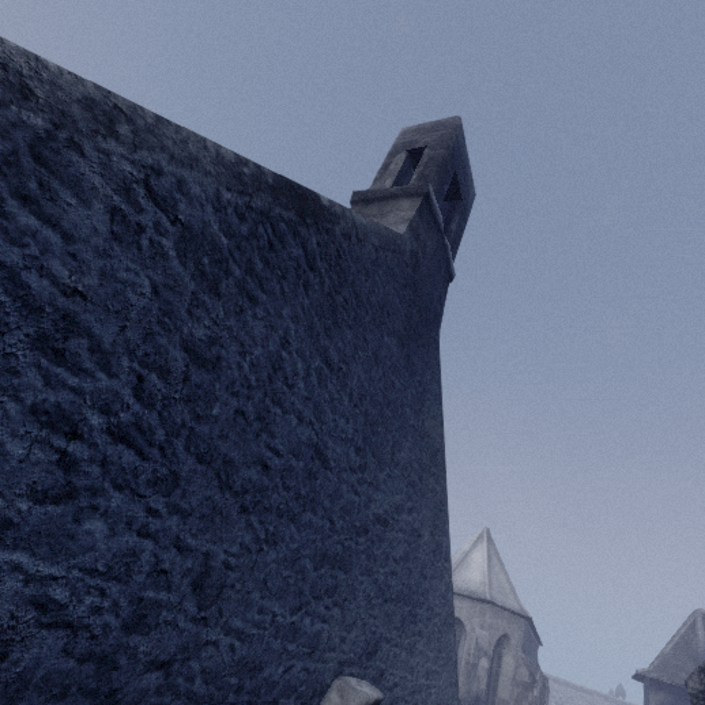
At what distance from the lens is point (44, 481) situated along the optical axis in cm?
211

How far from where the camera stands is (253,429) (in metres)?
3.41

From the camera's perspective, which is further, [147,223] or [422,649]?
[422,649]

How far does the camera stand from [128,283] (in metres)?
2.46

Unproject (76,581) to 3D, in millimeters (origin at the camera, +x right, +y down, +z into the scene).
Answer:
(-1428, 1197, 2248)

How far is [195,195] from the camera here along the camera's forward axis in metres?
2.84

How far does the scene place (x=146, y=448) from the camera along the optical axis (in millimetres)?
2584

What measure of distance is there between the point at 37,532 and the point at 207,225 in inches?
77.2

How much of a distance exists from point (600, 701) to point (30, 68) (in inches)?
3470

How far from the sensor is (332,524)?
462 centimetres

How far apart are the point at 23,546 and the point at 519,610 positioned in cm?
2644

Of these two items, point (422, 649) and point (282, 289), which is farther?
point (422, 649)

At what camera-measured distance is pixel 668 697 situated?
21.1 m

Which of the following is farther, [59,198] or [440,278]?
[440,278]

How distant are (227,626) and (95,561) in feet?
4.64

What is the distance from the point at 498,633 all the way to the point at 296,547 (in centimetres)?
2296

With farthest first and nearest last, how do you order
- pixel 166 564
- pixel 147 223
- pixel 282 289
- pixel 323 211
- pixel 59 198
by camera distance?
pixel 323 211 → pixel 282 289 → pixel 166 564 → pixel 147 223 → pixel 59 198

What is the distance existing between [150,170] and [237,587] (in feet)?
9.67

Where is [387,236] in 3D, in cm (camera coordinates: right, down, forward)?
(44, -143, 552)

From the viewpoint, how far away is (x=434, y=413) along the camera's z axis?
7091 millimetres

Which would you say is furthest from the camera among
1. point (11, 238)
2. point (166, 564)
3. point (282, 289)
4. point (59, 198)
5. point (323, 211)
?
point (323, 211)

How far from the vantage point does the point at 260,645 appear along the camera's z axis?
3.62 m

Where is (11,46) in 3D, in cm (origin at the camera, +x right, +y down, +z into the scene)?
(-146, -131, 206)
